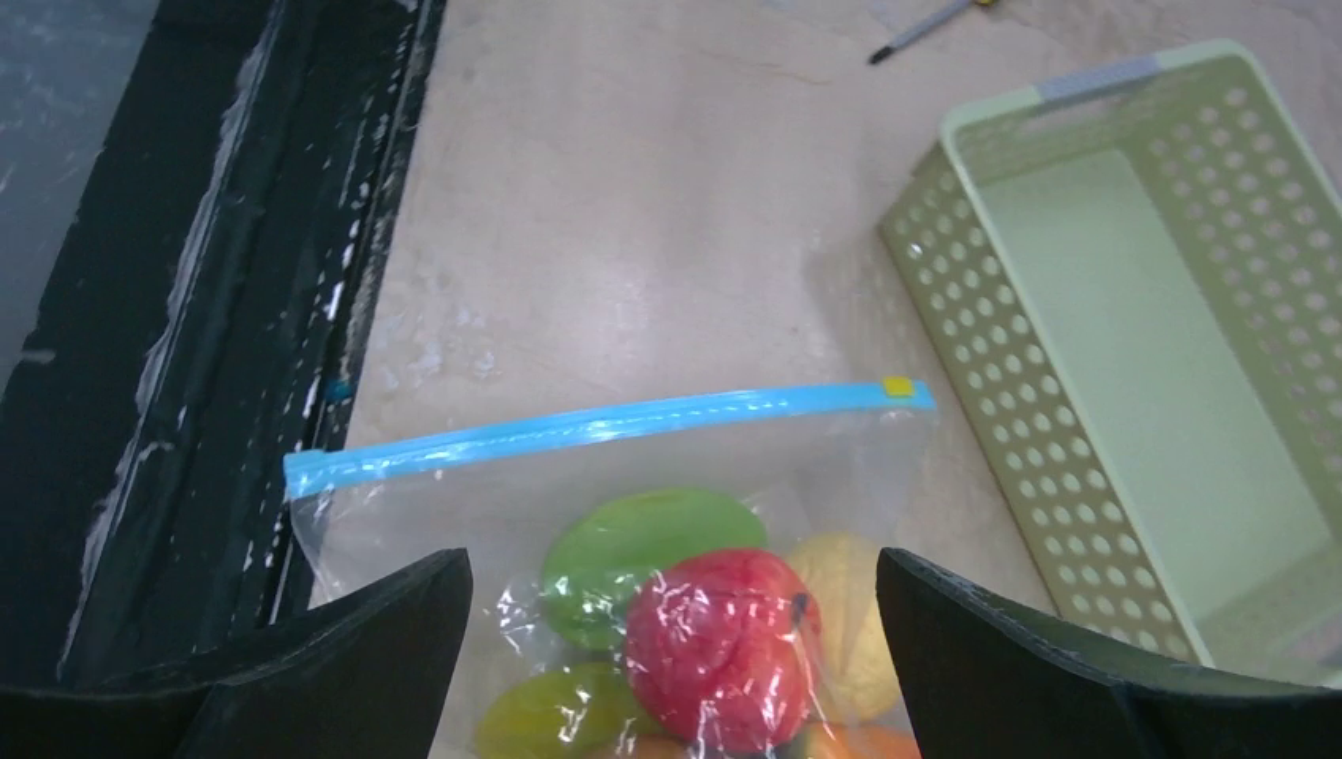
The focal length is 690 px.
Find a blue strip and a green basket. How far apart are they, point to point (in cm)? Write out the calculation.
Blue strip: pixel (318, 470), depth ≈ 23.7 cm
Green basket: pixel (1111, 228), depth ≈ 41.8 cm
Difference in the image plane ≈ 41.0 cm
Depth difference = 41.8 - 23.7 = 18.1 cm
Distance = sqrt(difference in the image plane^2 + depth difference^2) = sqrt(41.0^2 + 18.1^2) = 44.8 cm
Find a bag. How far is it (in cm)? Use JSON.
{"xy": [673, 525], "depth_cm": 27.4}
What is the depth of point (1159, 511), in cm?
37.6
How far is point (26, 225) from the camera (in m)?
0.29
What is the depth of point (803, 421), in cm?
29.4
